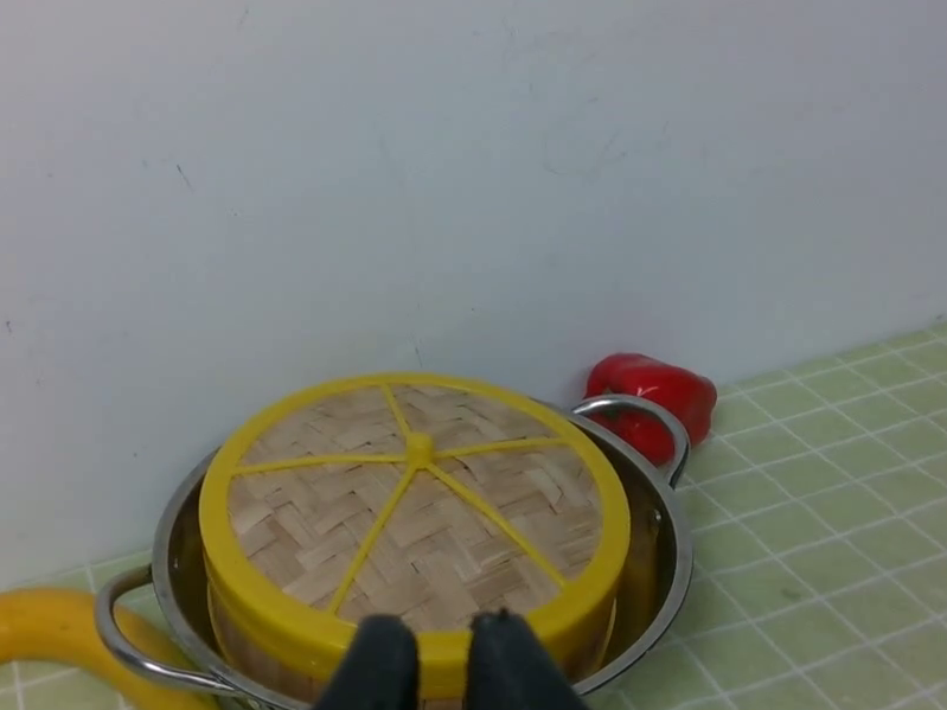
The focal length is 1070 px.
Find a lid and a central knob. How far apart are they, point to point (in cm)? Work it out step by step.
Lid: pixel (411, 499), depth ≈ 52.3 cm
Central knob: pixel (417, 446), depth ≈ 55.0 cm
Gap across the image ≈ 2.6 cm
Depth gap = 55.0 - 52.3 = 2.7 cm
Straight-line distance = √(gap across the image² + depth gap²) = √(2.6² + 2.7²) = 3.7 cm
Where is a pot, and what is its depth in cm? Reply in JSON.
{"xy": [654, 582], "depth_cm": 55.2}
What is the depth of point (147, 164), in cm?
52.3
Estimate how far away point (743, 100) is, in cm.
66.4
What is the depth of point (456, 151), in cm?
59.6
